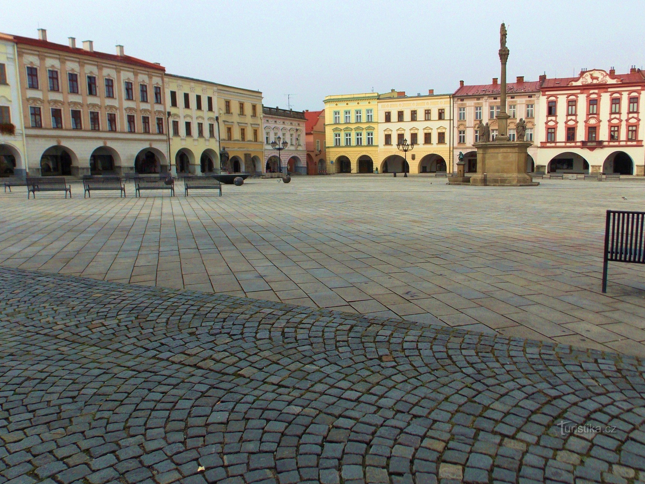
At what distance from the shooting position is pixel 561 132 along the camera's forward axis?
191 ft

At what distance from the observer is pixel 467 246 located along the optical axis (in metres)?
8.50

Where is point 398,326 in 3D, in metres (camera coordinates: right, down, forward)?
(0.66, 0.74, 4.59)

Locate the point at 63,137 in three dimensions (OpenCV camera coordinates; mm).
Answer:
(-22147, -8930, 45242)

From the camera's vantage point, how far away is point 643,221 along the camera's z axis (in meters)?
5.41

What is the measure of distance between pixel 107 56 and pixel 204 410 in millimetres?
52804

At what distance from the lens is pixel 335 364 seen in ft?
12.4

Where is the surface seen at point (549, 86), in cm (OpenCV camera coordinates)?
(2536, -1743, 5828)

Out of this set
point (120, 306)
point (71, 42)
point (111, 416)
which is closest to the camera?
point (111, 416)

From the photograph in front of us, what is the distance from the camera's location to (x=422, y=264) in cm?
719

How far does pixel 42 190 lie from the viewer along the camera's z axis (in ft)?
71.8

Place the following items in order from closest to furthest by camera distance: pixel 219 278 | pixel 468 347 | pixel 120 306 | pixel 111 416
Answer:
pixel 111 416
pixel 468 347
pixel 120 306
pixel 219 278

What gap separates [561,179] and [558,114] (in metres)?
18.1

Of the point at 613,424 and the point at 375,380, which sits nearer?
the point at 613,424

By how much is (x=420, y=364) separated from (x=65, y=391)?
7.82 ft

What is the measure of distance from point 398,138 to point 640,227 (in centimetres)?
6507

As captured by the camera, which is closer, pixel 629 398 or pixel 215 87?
pixel 629 398

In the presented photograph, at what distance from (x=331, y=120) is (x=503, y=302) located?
227 feet

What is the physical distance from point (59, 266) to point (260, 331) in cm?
441

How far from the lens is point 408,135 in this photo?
68.0 meters

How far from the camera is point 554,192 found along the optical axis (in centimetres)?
2298

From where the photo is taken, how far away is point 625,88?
5492 centimetres
